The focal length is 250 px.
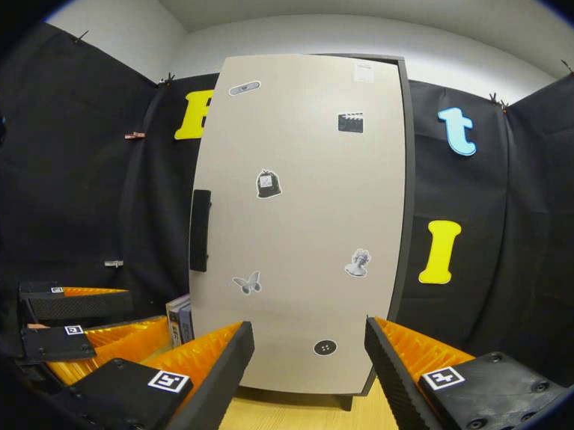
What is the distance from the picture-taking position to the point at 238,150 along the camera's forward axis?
33.7cm

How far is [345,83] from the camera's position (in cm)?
32.2

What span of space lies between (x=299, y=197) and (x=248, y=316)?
0.686 ft

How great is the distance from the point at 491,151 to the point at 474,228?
15.35 inches

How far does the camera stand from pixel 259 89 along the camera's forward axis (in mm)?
341

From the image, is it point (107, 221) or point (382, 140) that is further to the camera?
point (107, 221)

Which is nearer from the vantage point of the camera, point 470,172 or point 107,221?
point 470,172

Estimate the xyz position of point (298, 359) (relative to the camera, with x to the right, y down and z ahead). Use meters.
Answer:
(0.013, 0.252, 0.308)

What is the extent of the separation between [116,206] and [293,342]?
105.0cm

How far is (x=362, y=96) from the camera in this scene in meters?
0.314

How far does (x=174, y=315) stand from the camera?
0.540 meters

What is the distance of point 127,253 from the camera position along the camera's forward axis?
94.2 cm

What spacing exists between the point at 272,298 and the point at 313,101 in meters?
0.336

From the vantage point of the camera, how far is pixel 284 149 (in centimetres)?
32.9

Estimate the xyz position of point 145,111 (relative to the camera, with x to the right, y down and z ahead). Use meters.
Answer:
(-0.750, -0.604, 0.988)

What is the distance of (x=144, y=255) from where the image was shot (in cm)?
93.2

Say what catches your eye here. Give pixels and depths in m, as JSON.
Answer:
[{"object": "cabinet door", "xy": [295, 223], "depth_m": 0.320}]

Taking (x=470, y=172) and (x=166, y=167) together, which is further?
(x=166, y=167)
